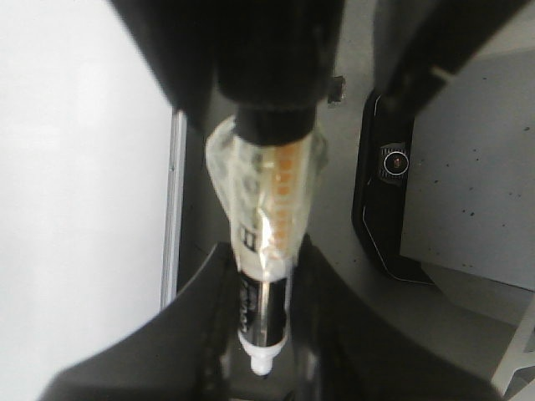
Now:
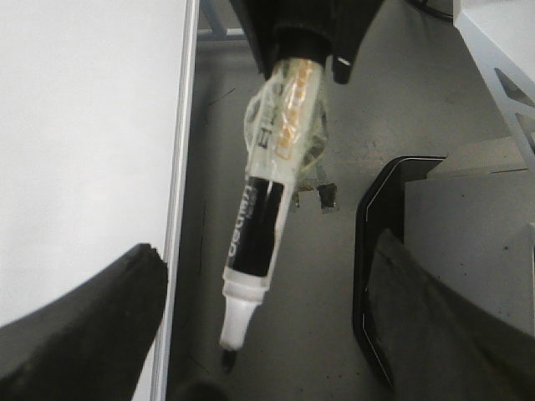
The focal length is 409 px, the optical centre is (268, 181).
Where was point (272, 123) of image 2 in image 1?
moved
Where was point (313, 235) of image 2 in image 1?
[317, 130]
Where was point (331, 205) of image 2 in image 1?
[338, 100]
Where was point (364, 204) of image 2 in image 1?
[373, 97]
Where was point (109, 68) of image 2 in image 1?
out of view
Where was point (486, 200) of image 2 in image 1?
[511, 81]
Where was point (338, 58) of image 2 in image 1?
moved
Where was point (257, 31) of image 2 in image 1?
moved
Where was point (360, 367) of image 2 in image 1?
[357, 255]
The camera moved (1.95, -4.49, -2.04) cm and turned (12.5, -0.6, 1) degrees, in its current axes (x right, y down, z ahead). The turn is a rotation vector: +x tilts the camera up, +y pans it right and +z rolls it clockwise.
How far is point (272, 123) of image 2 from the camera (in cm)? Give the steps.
Same point in image 1: it moved, so can't triangulate
Depth by eye ≈ 12.7 cm
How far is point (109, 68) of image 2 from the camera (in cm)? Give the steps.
Same point in image 1: out of view, so can't triangulate
Depth by eye ≈ 39.6 cm
